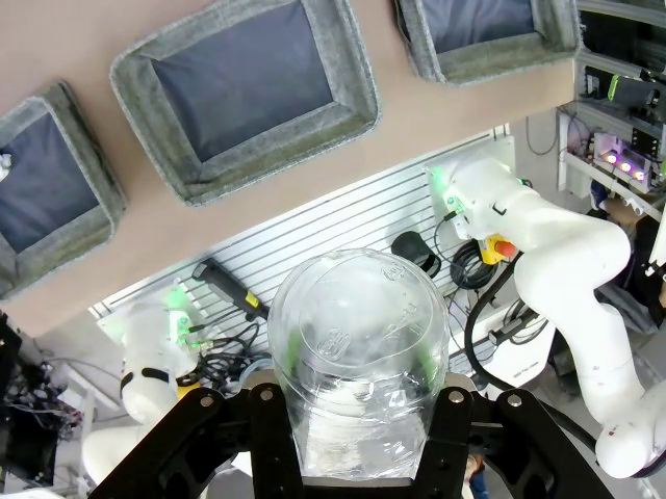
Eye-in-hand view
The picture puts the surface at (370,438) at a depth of 0.109 m.
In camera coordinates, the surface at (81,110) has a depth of 0.400 m.
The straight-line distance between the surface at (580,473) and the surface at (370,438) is 0.064 m.
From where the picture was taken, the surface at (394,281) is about 0.123 m away.
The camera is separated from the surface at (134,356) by 0.655 m.
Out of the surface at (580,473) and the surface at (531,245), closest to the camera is the surface at (580,473).
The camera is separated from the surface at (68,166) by 0.429 m.
